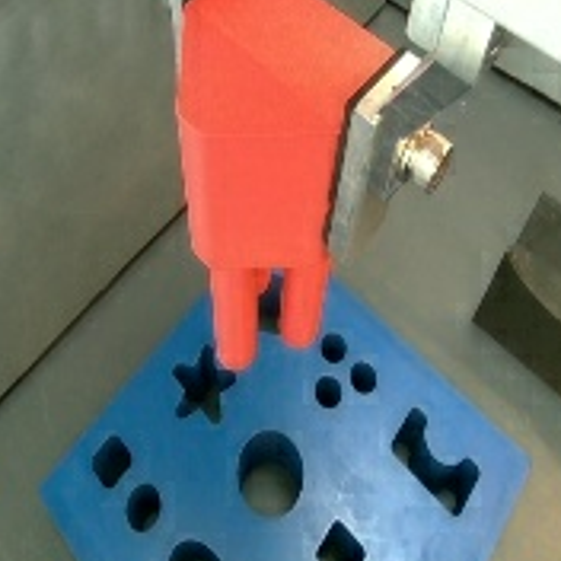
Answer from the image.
> How far does the camera sit from the blue block at [435, 530]? Roughly is fine. Tell me briefly.
About 313 millimetres from the camera.
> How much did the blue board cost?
The photo can't show what the blue board cost, so I can't tell.
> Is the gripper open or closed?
It appears to be closed on the red piece.
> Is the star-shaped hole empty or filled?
The star-shaped hole is empty.
> Please determine how far apart the spot at pixel [234, 460] and the prongs at [253, 317] are. Roughly is fine. Tell me briefly.
Roughly 173 millimetres.
